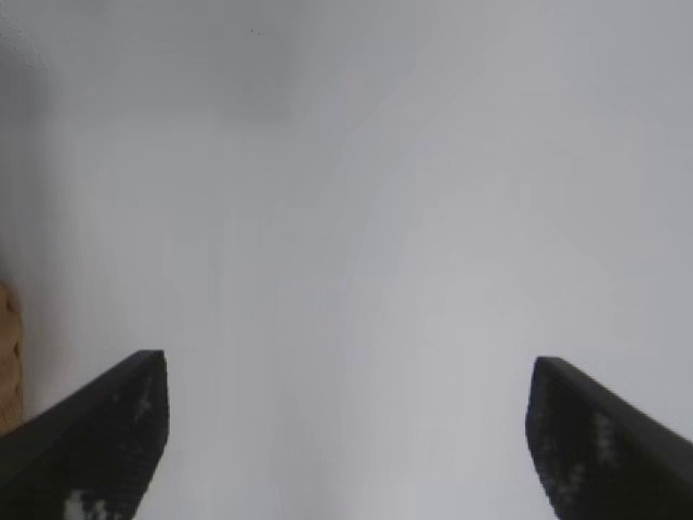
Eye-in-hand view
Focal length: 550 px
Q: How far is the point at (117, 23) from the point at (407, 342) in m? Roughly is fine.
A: 0.23 m.
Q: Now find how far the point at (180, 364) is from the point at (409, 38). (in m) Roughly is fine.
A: 0.21 m.
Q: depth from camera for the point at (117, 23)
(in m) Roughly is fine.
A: 0.28 m.
